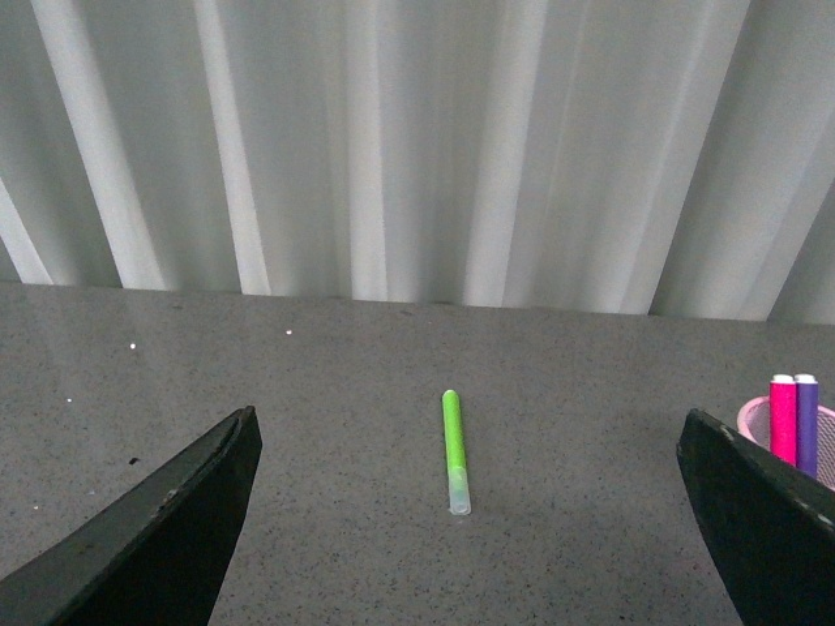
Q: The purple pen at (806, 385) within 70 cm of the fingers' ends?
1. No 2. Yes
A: 2
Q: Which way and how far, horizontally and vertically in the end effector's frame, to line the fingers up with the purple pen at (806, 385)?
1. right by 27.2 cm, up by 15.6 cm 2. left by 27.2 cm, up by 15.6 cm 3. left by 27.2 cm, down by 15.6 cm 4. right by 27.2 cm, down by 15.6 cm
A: 4
